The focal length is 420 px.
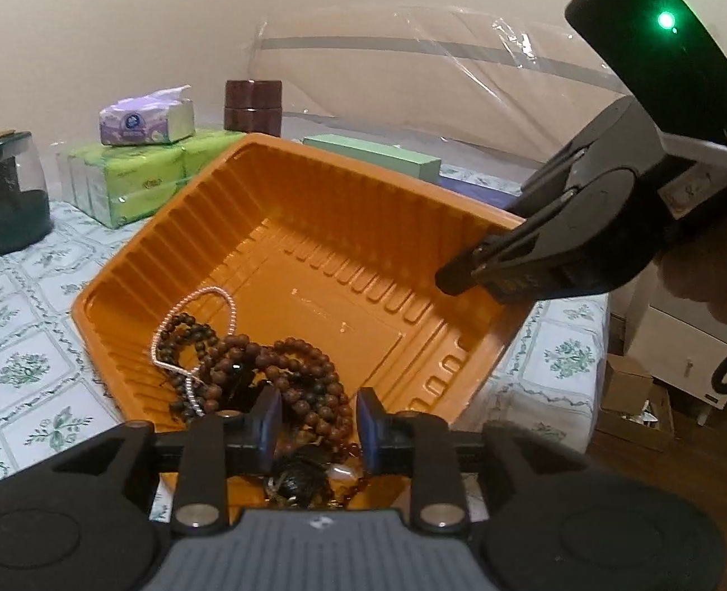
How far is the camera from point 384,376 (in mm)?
233

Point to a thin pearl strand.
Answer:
[225,304]

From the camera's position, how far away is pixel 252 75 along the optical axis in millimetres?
1606

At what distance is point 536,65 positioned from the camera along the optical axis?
104.9 centimetres

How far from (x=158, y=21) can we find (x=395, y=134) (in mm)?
969

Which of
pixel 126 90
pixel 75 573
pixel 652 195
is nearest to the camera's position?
pixel 75 573

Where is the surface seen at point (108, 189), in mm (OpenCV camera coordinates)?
(-328, -140, 457)

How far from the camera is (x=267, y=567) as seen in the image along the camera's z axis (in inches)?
1.89

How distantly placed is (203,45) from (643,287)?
1.775 m

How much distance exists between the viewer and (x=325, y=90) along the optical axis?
146.0 cm

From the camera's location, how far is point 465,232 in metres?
0.213

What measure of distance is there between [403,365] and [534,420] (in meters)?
0.111

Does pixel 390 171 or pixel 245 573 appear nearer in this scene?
pixel 245 573

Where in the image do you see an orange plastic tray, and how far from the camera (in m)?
(332, 231), 0.289 m

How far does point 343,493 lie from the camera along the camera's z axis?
0.614 feet

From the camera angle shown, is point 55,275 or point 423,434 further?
point 55,275

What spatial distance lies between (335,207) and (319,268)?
0.044 metres

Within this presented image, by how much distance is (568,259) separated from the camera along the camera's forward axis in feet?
0.389

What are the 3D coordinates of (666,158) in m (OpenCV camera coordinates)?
(0.093, -0.040, 0.097)
